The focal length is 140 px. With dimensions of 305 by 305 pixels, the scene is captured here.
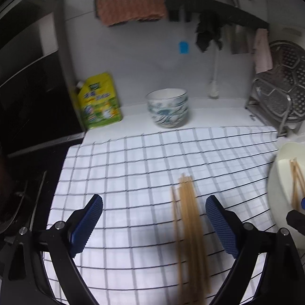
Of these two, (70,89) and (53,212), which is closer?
(53,212)

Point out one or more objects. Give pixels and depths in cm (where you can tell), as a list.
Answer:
- yellow-green pouch [98, 102]: 43.6 cm
- steamer plate [288, 89]
- white checked cloth [142, 164]: 33.5 cm

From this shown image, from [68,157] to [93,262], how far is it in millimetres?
282

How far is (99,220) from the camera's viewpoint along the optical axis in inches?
9.45

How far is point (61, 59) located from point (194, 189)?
47.7 centimetres

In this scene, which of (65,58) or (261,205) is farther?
(65,58)

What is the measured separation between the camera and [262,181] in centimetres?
27.0

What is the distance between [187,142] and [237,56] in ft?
1.34

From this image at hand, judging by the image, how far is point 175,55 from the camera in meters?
0.39

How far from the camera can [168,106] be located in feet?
1.19

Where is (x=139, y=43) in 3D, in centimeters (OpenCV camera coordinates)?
(-4.1, -33.8, 34.8)

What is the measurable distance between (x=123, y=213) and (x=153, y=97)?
0.34 m

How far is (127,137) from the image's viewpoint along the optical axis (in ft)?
1.27

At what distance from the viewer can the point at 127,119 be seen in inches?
19.35

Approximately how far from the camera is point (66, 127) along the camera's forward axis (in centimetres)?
41.7

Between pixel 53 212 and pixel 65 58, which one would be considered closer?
pixel 53 212

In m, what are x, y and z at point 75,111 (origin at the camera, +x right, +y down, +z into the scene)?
(-0.240, -0.129, 0.390)

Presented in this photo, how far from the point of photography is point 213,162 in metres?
0.33
